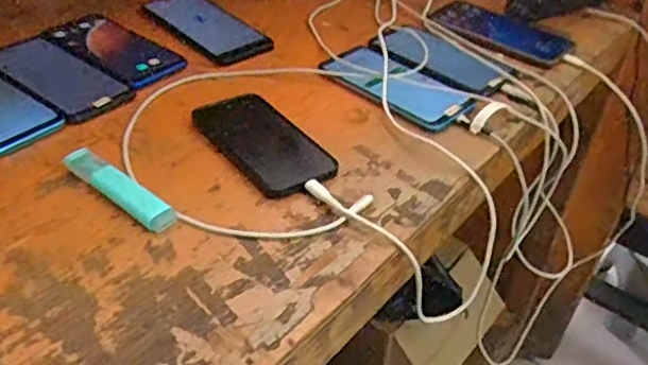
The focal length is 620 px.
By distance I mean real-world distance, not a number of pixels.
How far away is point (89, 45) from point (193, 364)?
17.14 inches

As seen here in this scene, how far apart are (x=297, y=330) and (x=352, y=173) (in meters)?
0.18

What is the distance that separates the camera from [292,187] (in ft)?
1.70

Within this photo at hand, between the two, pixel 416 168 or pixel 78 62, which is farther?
pixel 78 62

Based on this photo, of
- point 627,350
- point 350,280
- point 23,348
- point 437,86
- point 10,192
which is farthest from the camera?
point 627,350

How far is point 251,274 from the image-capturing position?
444mm

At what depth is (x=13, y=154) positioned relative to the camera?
536 millimetres

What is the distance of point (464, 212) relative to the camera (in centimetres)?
55.9

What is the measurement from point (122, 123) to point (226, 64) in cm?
15.3

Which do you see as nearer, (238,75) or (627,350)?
(238,75)

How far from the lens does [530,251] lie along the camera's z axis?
43.44 inches

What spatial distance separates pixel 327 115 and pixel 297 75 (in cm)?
7.1

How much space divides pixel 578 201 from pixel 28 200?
88.0 centimetres

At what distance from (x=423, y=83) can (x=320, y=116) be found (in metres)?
0.12

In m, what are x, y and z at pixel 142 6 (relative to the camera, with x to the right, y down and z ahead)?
(-0.225, -0.219, 0.776)

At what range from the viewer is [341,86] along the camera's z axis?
641mm

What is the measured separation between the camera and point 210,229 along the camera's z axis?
47.8 centimetres

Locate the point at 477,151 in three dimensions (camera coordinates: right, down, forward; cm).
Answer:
(14.0, -2.9, 57.1)

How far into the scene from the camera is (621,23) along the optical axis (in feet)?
2.65

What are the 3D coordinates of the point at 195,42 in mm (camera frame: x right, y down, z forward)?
(-144, -157, 701)

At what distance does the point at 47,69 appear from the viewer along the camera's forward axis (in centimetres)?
63.3

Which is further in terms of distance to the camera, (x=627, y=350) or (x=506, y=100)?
(x=627, y=350)

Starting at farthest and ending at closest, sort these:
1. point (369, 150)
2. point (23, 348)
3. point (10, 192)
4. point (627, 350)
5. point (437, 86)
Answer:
point (627, 350)
point (437, 86)
point (369, 150)
point (10, 192)
point (23, 348)
